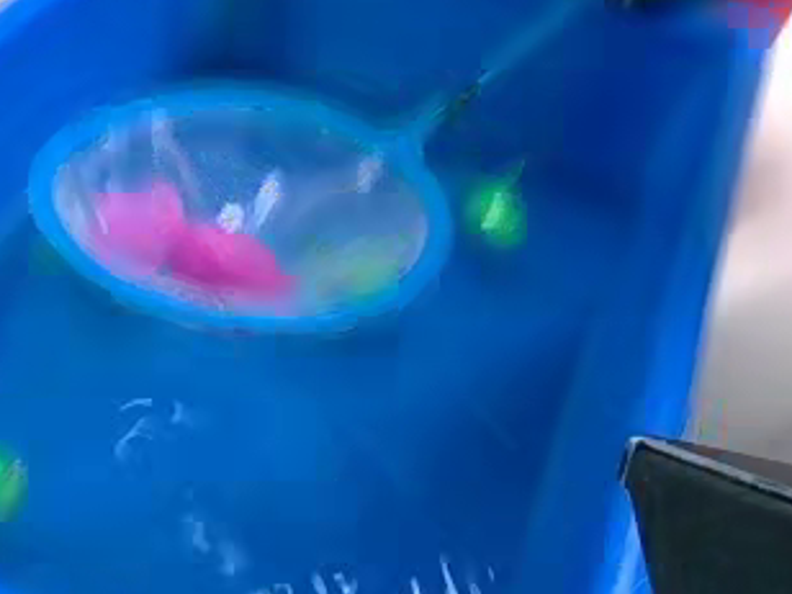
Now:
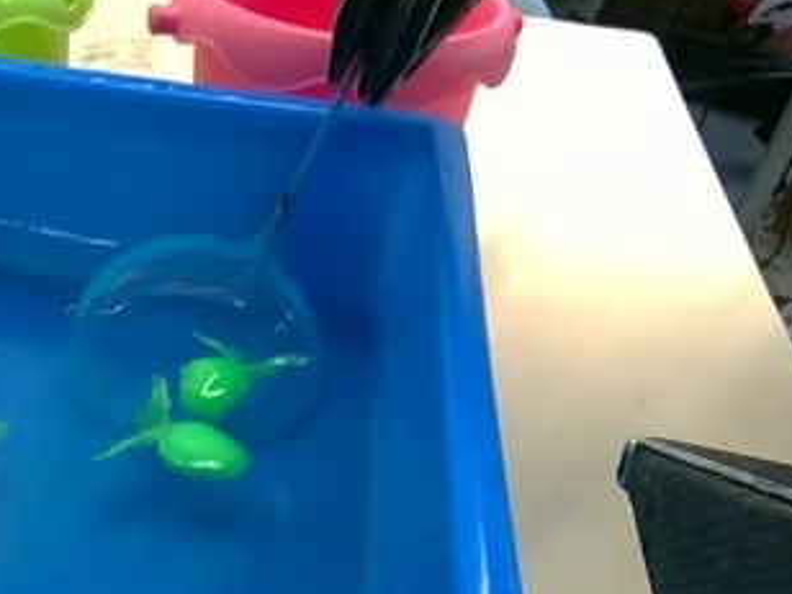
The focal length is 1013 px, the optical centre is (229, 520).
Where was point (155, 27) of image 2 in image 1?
out of view
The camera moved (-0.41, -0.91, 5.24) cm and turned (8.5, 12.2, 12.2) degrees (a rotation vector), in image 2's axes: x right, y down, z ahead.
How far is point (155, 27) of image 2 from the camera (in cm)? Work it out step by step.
In image 1: out of view, so can't triangulate
Depth ≈ 32.4 cm
